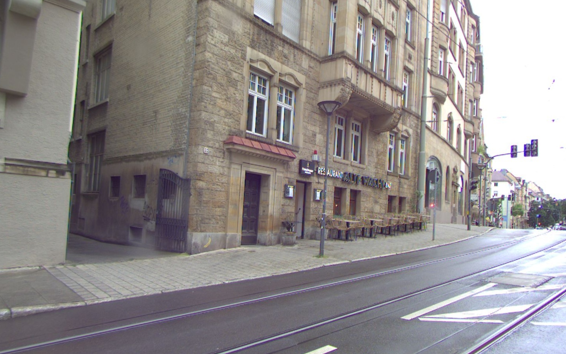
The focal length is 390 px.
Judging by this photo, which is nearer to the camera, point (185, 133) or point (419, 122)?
point (185, 133)

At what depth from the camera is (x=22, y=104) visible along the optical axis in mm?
7665

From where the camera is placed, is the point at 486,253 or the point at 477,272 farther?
the point at 486,253

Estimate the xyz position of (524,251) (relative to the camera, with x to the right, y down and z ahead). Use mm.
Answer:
(7573, 2250, 12661)

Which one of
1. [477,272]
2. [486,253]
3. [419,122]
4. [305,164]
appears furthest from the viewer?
[419,122]

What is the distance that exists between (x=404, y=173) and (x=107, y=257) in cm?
1677

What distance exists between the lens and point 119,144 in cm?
1414

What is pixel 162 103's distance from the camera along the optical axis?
1213cm

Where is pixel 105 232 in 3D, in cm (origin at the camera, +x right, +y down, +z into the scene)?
(-664, 198, 1414)

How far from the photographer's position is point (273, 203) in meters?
13.1

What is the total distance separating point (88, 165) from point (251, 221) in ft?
29.2

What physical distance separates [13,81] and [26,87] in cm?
38

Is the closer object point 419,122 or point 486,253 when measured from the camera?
point 486,253

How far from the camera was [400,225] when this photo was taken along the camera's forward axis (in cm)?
2057

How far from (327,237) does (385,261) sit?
451 centimetres

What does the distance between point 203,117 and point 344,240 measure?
21.8 feet

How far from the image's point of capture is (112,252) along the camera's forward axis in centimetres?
1021

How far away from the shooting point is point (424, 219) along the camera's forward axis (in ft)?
74.5

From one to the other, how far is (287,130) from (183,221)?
5406 mm

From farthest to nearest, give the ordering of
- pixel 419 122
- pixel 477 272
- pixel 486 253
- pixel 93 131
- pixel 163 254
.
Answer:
pixel 419 122
pixel 93 131
pixel 486 253
pixel 163 254
pixel 477 272

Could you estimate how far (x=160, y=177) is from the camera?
1171cm

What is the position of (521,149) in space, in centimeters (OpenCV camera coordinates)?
(1875, -205, 3216)

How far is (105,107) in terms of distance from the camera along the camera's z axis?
1538cm
